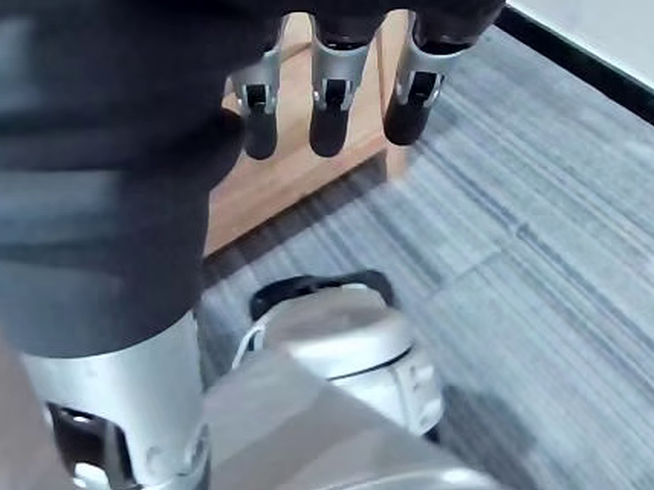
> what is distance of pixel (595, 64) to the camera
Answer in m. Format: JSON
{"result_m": 0.863}
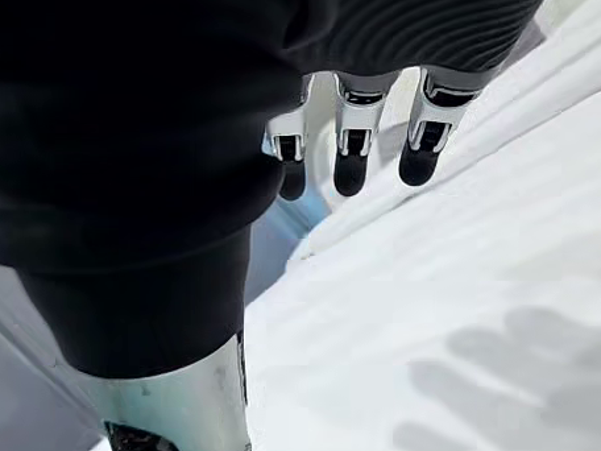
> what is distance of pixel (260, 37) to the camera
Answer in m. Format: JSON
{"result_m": 0.053}
